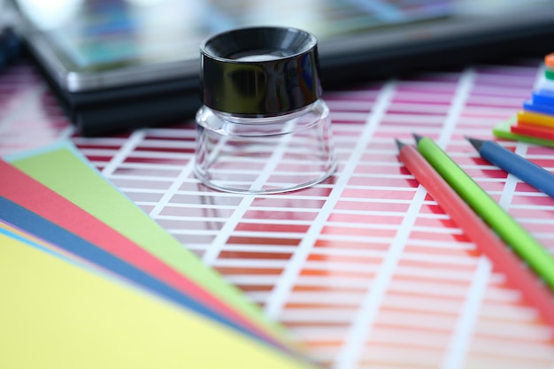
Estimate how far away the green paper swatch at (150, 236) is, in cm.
53.4
